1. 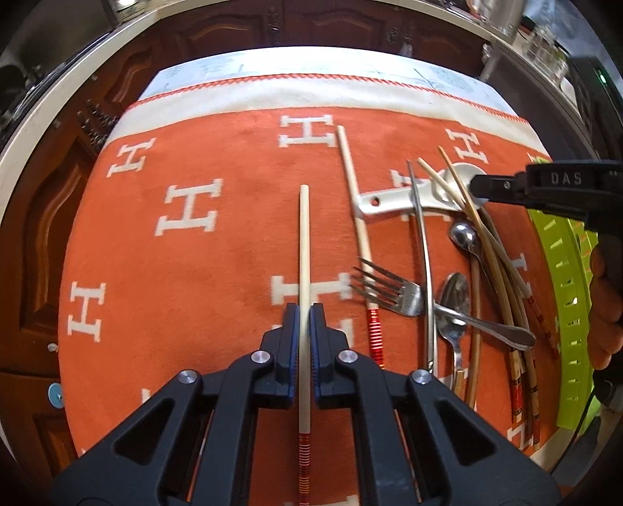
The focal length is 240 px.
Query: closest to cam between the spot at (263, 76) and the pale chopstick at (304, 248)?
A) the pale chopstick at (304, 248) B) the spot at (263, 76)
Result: A
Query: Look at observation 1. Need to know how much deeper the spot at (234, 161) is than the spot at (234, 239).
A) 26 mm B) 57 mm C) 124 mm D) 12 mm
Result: A
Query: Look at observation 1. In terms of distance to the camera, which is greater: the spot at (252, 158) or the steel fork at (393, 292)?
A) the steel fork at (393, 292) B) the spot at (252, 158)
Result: B
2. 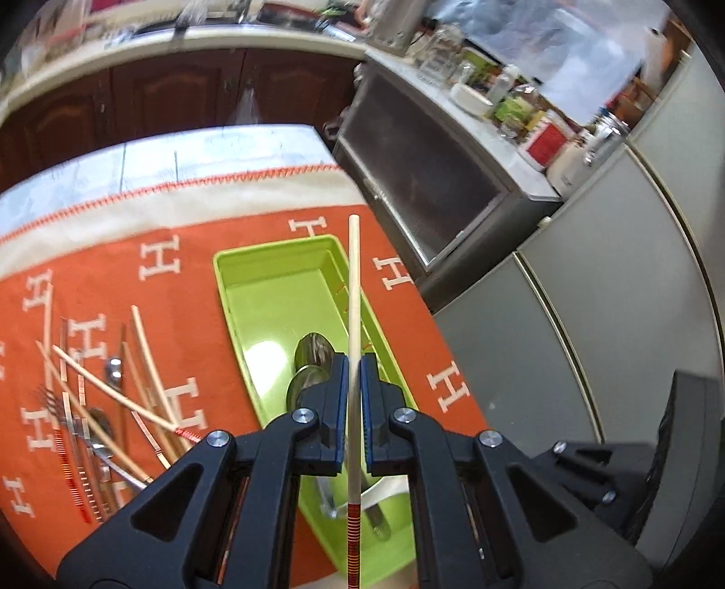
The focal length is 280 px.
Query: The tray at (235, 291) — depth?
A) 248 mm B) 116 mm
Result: A
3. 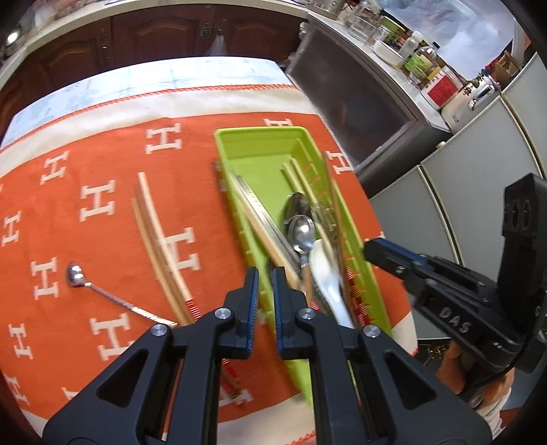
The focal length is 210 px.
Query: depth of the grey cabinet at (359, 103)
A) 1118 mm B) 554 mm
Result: B
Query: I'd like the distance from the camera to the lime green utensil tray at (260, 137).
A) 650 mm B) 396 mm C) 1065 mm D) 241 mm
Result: D
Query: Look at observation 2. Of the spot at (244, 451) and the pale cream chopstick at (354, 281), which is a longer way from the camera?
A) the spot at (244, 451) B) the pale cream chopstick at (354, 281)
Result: B
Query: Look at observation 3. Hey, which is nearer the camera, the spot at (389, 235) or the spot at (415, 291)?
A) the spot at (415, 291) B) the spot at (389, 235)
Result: A
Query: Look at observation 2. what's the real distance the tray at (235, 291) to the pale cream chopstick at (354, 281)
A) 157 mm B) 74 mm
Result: A
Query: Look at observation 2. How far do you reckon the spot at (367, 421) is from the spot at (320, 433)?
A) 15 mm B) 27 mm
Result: A
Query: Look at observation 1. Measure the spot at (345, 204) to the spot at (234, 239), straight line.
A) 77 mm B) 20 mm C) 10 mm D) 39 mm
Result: A
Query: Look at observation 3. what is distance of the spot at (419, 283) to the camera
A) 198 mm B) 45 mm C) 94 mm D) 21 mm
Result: C
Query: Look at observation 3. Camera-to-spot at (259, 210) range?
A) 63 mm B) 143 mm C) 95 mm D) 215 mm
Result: D
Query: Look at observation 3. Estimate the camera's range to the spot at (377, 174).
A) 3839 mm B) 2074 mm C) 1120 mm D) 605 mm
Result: D
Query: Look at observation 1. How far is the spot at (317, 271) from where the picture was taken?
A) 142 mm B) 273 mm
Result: A
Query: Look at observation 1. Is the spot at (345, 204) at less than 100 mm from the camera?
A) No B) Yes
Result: A
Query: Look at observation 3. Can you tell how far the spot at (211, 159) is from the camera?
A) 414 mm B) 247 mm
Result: B
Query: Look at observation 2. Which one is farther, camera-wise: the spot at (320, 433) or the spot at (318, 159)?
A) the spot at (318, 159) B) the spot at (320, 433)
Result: A
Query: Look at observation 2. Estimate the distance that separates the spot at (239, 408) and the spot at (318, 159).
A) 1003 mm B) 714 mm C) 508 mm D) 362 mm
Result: D
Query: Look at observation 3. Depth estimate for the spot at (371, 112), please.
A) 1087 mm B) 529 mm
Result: B
